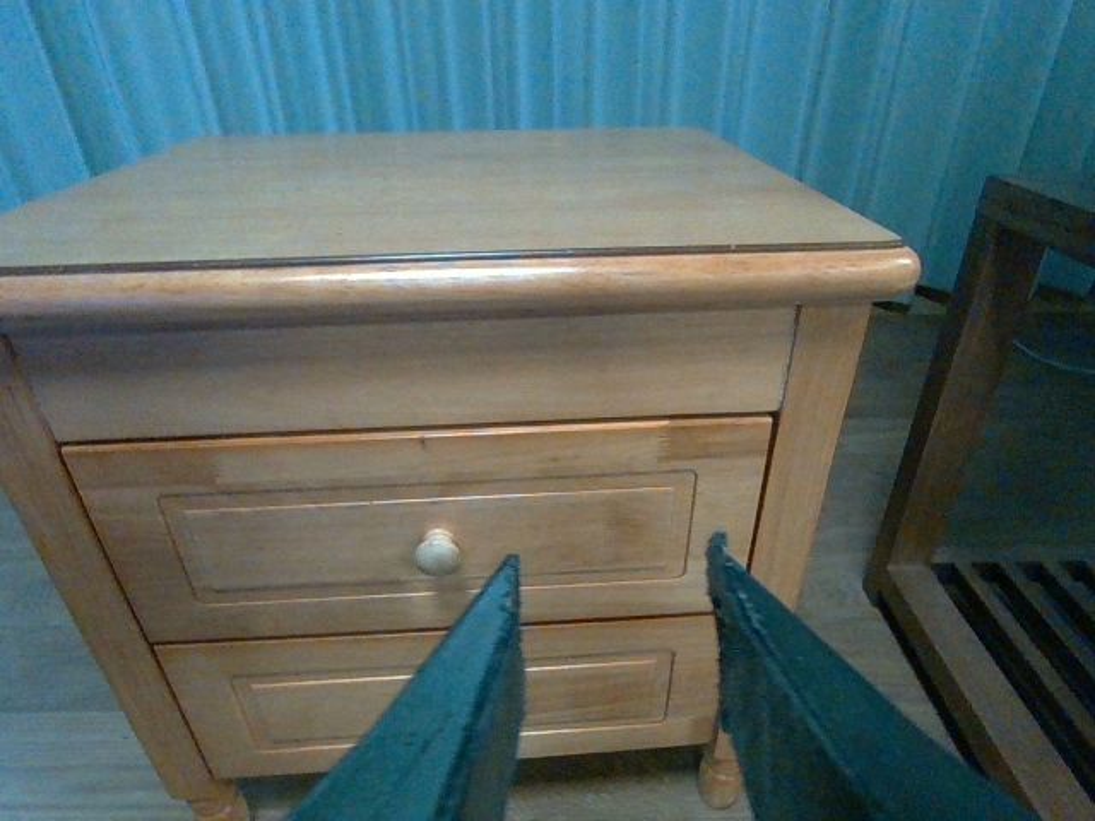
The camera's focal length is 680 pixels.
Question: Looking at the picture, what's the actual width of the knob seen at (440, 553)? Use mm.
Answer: 23 millimeters

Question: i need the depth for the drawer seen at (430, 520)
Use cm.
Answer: 38.2 centimeters

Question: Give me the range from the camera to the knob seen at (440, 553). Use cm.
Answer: 37.7 centimeters

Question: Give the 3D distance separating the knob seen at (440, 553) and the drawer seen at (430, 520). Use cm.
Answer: 1.9 centimeters

